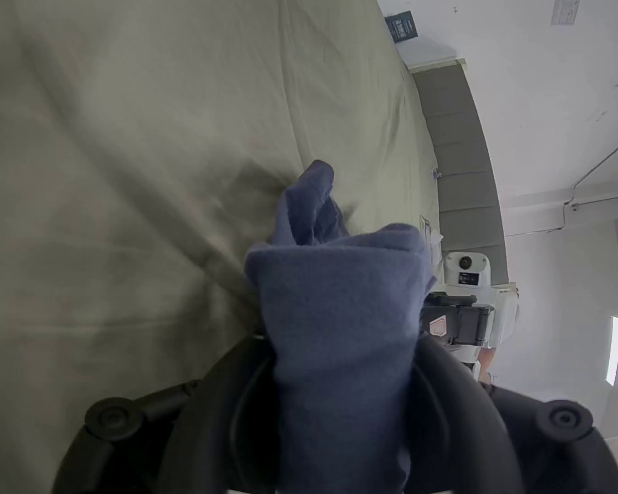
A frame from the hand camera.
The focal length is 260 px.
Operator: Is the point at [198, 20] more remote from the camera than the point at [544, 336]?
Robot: No
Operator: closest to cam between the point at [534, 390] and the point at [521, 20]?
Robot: The point at [521, 20]
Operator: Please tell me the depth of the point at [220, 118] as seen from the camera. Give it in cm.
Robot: 12.3 centimetres
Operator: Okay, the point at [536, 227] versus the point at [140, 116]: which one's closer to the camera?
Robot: The point at [140, 116]
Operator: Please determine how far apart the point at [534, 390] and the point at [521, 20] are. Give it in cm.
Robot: 449.8 centimetres
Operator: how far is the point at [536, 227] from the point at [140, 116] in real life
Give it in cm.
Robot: 429.6 centimetres
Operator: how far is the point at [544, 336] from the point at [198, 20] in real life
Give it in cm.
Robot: 444.8 centimetres
